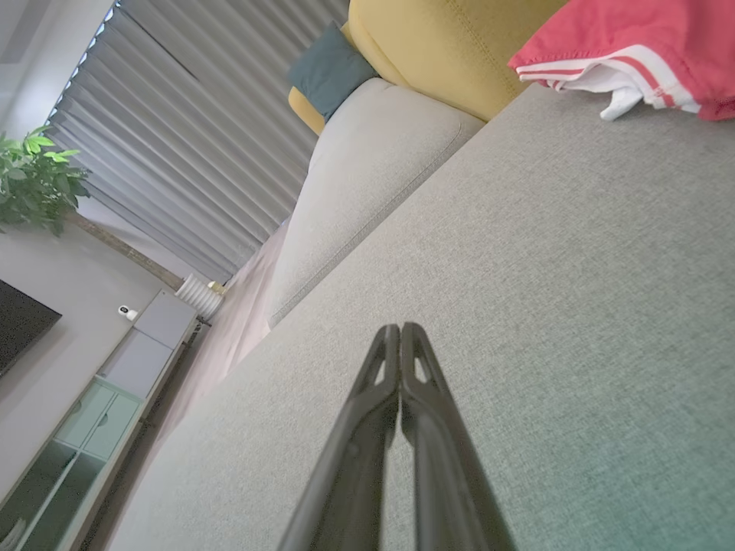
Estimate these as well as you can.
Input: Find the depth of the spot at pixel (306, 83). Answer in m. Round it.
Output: 2.6 m.
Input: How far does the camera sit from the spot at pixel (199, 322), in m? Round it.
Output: 3.4 m.
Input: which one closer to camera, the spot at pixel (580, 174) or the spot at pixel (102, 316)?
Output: The spot at pixel (580, 174).
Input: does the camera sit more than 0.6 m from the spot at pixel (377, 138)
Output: Yes.
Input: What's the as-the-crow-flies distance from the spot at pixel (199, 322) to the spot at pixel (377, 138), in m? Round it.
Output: 3.0 m.
